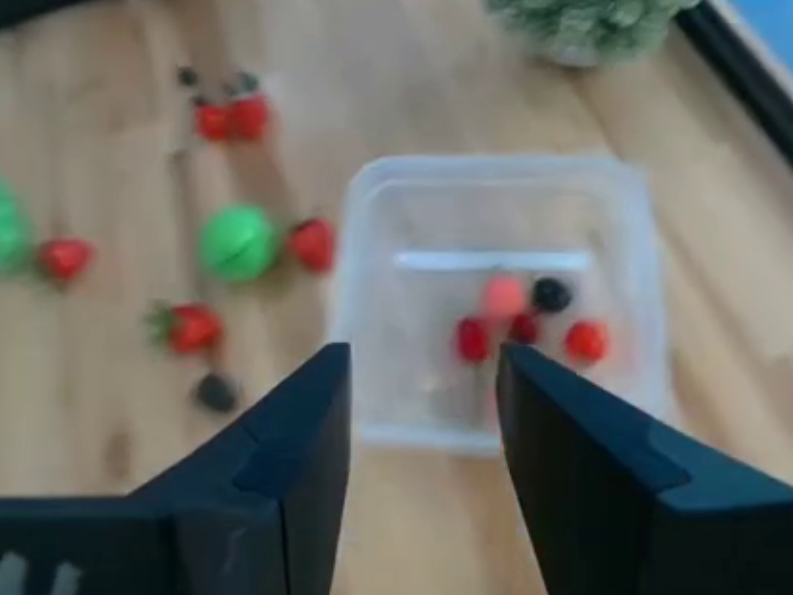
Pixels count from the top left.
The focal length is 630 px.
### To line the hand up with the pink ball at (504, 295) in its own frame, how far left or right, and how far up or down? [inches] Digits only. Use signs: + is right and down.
[2.7, 3.7]

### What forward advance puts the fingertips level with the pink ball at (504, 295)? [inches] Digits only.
9.8

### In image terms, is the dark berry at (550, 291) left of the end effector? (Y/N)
N

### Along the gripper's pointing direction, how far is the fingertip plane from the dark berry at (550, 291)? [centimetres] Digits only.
24.9

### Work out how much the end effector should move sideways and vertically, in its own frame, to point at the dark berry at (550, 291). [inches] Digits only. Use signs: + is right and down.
[3.8, 3.6]

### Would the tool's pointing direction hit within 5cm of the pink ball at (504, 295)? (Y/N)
N

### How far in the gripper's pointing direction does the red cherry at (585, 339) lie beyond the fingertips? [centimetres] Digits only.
22.6

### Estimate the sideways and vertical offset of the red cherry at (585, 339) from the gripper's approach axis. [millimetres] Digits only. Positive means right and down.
[112, 112]

